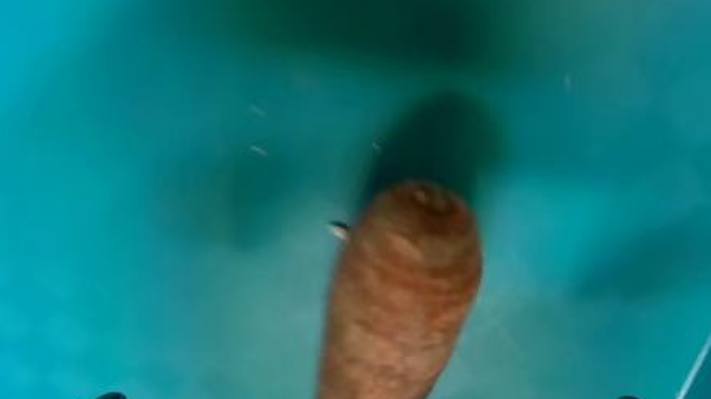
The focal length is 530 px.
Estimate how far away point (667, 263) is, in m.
0.107
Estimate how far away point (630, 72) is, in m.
0.093
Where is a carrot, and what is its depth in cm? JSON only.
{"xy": [407, 279], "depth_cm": 8.5}
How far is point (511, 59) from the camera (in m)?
0.094
